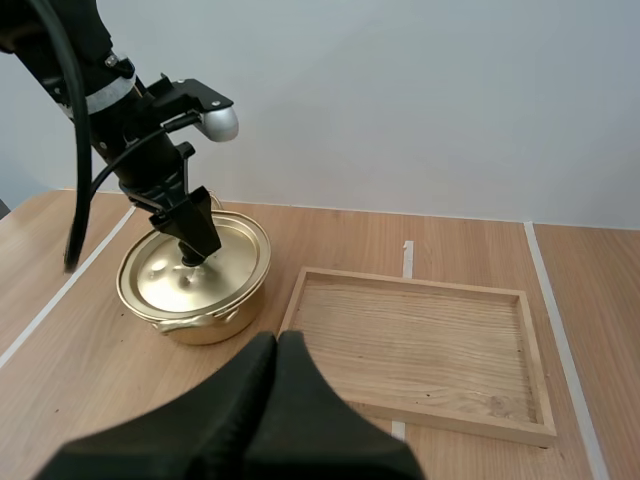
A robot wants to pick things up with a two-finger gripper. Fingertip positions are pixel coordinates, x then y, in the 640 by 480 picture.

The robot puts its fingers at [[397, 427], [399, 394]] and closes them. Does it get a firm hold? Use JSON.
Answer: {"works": true}

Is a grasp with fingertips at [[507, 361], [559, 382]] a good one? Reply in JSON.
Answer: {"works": true}

